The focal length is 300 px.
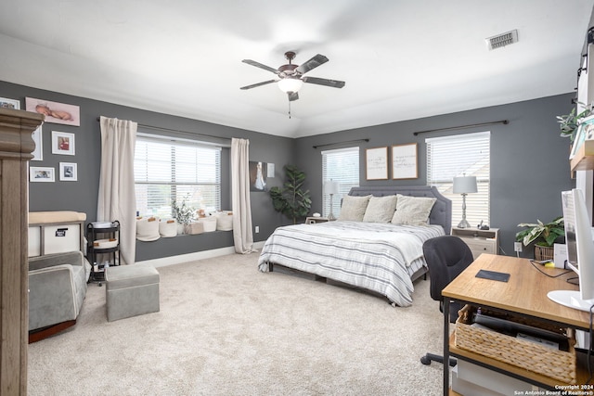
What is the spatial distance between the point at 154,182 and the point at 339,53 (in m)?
3.40

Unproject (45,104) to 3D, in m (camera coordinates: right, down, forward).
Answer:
(-3.04, -1.14, 3.59)

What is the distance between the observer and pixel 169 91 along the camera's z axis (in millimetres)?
4285

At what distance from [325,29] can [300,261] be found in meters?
2.64

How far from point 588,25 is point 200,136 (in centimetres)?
497

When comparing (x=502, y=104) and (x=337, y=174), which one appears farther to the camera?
(x=337, y=174)

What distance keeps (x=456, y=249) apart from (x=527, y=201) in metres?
2.81

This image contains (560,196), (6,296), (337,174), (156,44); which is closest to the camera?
(6,296)

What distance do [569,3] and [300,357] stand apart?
3428 millimetres

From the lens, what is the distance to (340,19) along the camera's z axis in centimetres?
257

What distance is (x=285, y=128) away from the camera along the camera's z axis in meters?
6.38

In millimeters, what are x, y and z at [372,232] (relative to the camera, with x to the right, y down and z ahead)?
(998, 453, 3904)

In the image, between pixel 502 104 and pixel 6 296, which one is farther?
pixel 502 104

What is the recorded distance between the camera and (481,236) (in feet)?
14.0

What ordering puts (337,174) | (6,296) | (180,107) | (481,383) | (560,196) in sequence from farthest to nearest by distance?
1. (337,174)
2. (180,107)
3. (560,196)
4. (481,383)
5. (6,296)

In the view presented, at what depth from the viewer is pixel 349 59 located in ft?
11.1

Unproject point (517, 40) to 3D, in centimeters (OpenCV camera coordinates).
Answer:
(216, -155, 291)

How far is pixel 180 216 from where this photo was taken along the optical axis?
5008 millimetres

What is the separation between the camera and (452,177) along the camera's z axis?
15.6 ft

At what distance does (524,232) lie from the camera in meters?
3.74

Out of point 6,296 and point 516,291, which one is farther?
point 516,291

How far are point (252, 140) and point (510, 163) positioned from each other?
438 centimetres

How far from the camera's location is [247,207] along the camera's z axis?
572 cm
